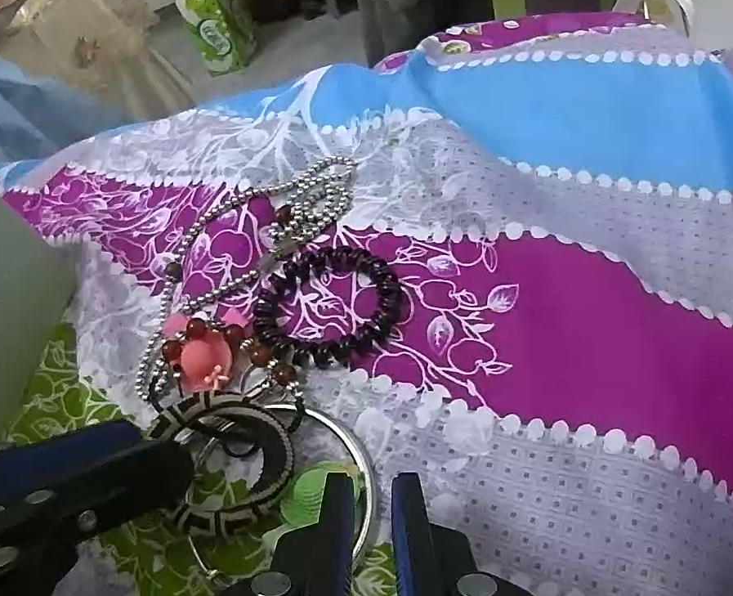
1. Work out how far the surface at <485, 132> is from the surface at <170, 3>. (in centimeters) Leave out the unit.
231.2
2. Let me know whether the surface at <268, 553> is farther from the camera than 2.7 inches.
yes
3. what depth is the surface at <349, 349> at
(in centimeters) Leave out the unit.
16.9
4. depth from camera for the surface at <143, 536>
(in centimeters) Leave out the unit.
14.2
